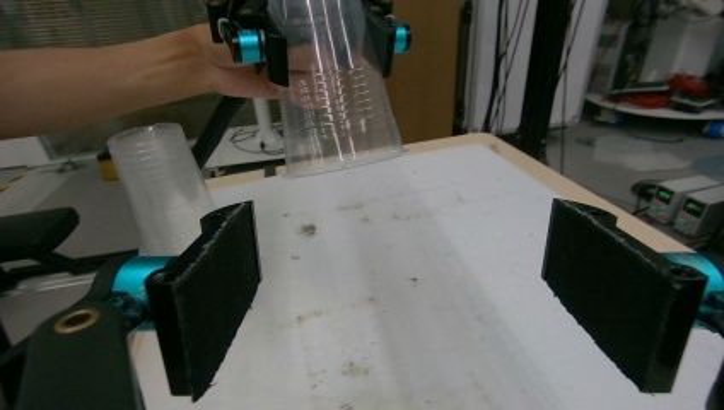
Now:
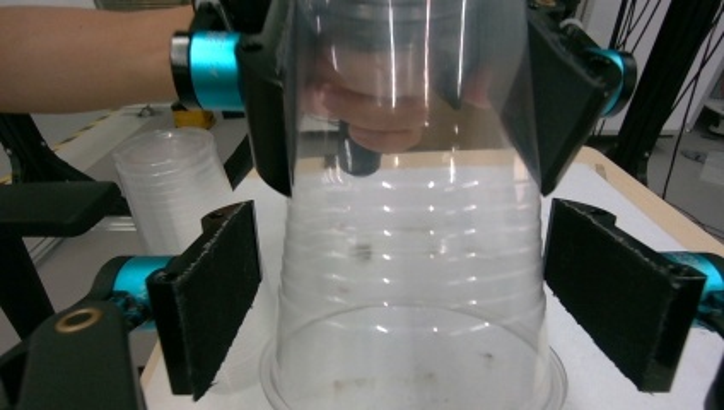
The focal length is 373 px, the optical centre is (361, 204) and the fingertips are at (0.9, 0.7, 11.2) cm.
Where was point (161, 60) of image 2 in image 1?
[141, 77]
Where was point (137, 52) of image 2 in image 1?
[118, 74]
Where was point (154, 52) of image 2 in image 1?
[134, 72]
